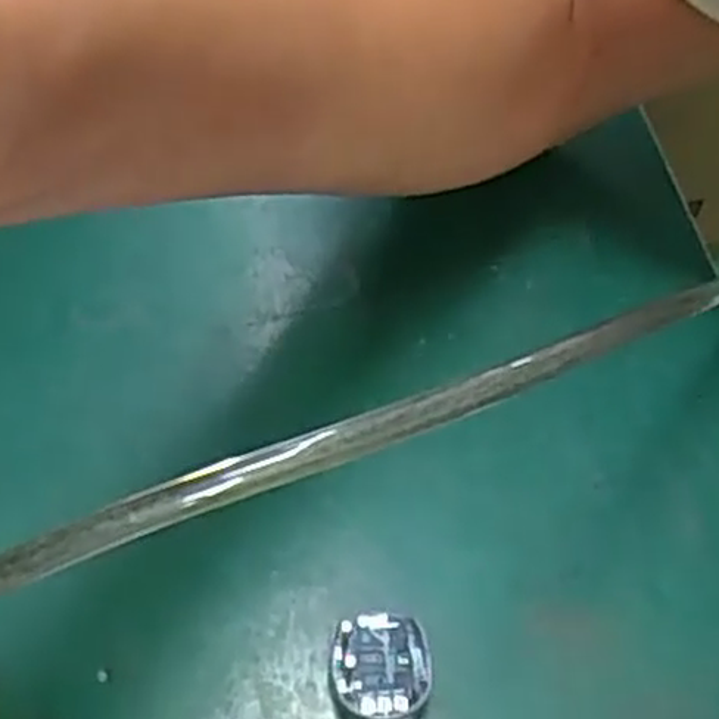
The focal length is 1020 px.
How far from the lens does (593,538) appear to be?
0.287 m

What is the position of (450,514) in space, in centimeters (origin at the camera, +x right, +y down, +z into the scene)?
(2.5, 4.2, 28.8)

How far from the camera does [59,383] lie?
1.008ft

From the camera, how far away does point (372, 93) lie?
0.224 m

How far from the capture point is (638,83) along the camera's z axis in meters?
0.304

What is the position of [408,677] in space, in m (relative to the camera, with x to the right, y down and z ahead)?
(0.012, 0.077, 0.260)

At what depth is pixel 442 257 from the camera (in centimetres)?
34.0

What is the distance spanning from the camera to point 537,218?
349mm

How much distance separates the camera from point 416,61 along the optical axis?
231 millimetres

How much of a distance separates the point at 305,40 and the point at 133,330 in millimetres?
145

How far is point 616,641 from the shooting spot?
10.81 inches

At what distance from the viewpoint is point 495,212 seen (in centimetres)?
34.6

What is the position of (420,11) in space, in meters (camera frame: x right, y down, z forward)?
(0.014, -0.080, 0.226)

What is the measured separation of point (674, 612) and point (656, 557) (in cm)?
1.5
